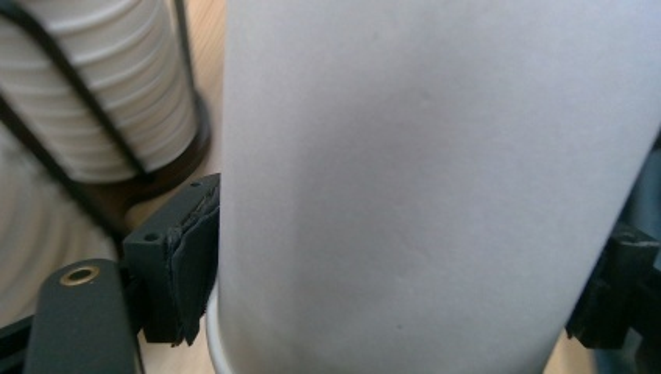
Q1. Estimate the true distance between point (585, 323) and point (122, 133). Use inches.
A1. About 7.3 in

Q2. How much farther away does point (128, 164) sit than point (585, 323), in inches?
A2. About 4.3 in

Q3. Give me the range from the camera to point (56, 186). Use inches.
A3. About 5.1 in

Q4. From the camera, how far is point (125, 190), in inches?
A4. About 7.6 in

